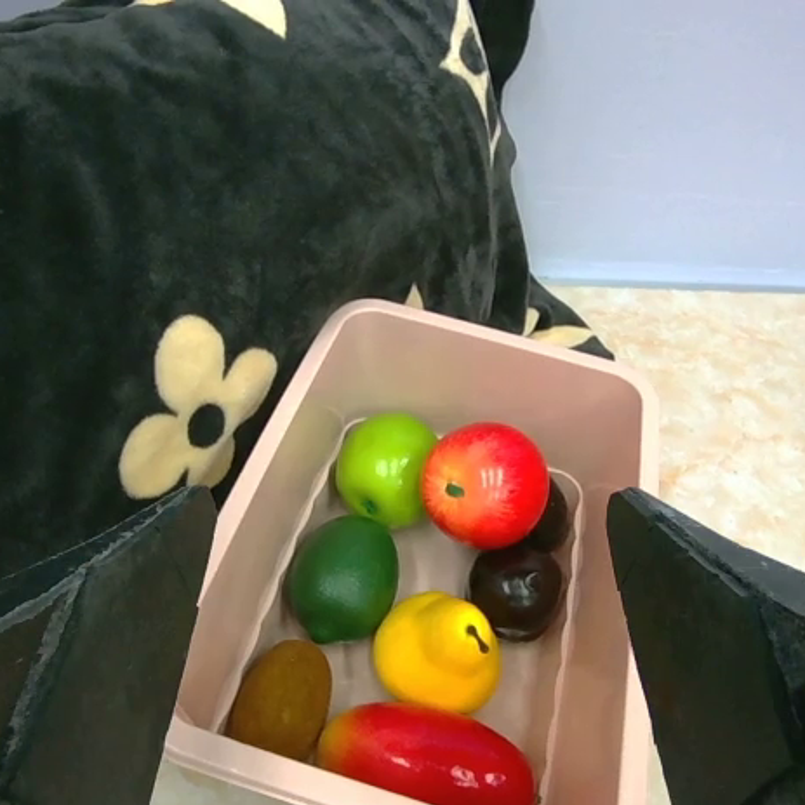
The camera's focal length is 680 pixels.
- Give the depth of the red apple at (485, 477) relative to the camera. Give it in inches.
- Approx. 15.7 inches.
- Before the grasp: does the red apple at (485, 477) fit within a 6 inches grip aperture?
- Yes.
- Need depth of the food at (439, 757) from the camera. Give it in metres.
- Approx. 0.338 metres.
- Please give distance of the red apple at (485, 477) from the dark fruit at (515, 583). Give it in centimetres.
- Approx. 7.5 centimetres.
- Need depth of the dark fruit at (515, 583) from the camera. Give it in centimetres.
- Approx. 42.3 centimetres.
